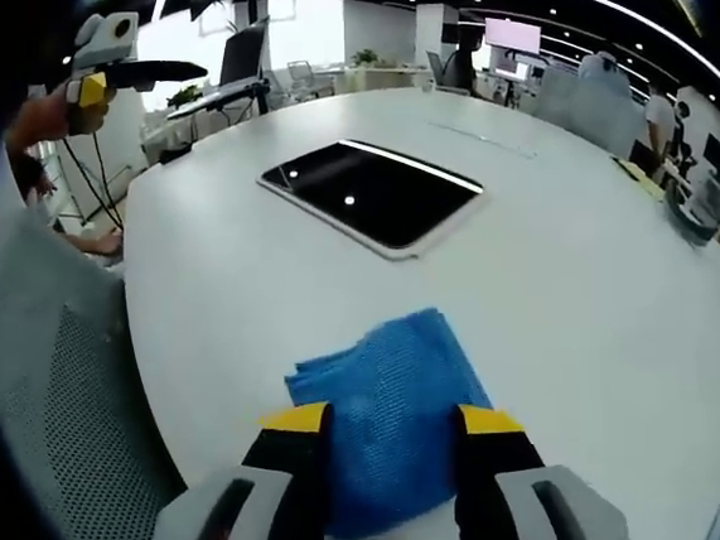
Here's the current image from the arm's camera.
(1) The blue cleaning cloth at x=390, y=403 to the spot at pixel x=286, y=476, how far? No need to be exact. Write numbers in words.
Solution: Fifty-eight millimetres
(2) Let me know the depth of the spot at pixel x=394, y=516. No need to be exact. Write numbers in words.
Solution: Sixty-eight millimetres
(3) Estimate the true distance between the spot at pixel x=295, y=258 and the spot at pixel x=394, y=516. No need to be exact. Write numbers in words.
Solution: One hundred eighty-one millimetres
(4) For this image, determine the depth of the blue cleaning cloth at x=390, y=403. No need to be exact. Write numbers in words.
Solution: One hundred two millimetres
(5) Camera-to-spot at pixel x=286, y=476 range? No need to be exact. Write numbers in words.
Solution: Fifty-six millimetres
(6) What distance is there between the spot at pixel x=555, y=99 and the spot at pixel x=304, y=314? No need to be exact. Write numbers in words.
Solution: One thousand one hundred seventy-five millimetres
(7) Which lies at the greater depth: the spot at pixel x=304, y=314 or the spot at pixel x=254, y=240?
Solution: The spot at pixel x=254, y=240
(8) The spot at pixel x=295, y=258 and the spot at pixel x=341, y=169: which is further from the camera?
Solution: The spot at pixel x=341, y=169
